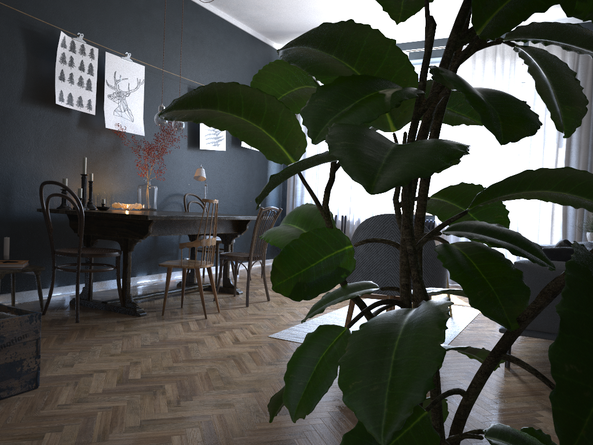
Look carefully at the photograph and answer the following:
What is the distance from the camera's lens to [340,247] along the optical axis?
748 mm

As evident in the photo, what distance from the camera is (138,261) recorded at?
4984 millimetres

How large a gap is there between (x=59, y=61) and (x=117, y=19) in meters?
0.84

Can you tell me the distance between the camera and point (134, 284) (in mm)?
4904

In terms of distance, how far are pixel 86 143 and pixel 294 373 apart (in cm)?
421

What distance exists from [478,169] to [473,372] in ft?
12.0

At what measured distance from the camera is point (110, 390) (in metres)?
2.20

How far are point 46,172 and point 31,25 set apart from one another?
1.10 m

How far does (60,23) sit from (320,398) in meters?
4.37

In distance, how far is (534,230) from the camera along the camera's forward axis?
5.63 m

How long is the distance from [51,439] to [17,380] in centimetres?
49

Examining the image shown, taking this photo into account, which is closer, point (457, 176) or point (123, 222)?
point (123, 222)

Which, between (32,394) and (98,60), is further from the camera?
(98,60)

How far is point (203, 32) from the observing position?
5.62m

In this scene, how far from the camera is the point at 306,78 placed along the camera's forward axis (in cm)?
100

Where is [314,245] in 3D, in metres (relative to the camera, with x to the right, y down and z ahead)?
(0.03, 0.02, 0.75)

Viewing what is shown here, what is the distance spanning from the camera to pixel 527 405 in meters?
2.25

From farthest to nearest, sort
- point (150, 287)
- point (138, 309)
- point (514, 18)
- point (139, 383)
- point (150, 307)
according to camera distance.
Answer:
1. point (150, 287)
2. point (150, 307)
3. point (138, 309)
4. point (139, 383)
5. point (514, 18)

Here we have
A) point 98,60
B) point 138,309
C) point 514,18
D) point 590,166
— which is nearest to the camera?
point 514,18

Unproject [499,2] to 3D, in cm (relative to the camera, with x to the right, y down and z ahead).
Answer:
(24, -27, 61)

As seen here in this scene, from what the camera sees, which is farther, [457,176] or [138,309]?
[457,176]

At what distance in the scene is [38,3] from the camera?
391 cm

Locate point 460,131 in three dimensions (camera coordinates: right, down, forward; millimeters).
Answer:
(1899, -1143, 5940)
